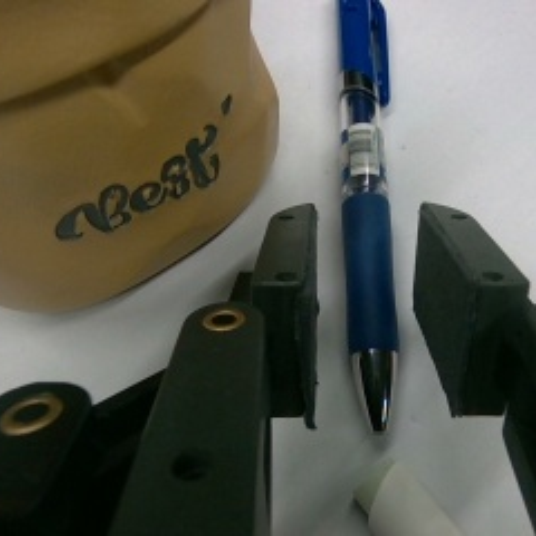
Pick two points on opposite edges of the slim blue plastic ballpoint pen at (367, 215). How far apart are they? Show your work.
Physical size ≈ 1.1 cm
Opposite edges: (342, 217), (388, 215)
Size in pixels = √((388 - 342)² + (217 - 215)²) = 46 px
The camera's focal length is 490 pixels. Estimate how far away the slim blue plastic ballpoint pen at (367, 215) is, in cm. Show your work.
Depth = focal length × physical size / size in pixels = 490 × 1.1 / 46 = 11.7 cm
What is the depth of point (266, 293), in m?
0.077
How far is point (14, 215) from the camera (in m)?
0.080
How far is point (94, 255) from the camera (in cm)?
9.5
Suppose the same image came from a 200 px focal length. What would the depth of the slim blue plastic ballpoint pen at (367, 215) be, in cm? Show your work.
Depth = focal length × physical size / size in pixels = 200 × 1.1 / 46 = 4.8 cm
